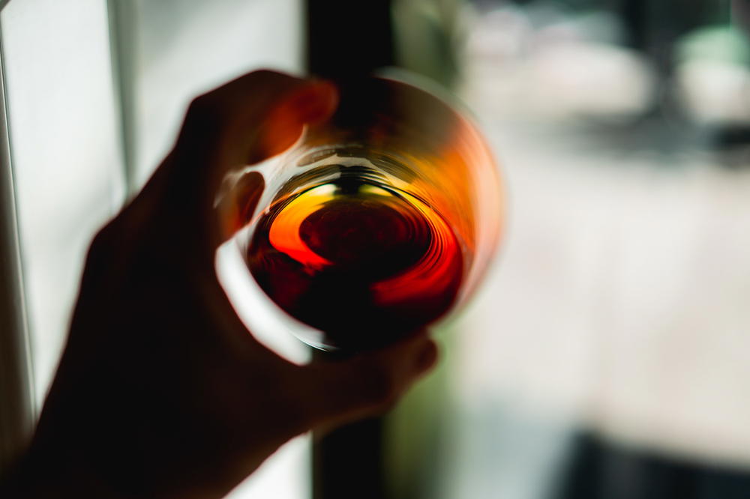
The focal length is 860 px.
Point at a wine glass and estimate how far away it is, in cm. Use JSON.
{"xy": [375, 216], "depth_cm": 25.2}
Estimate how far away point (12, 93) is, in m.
0.283
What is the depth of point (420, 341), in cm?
24.8
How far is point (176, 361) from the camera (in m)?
0.224
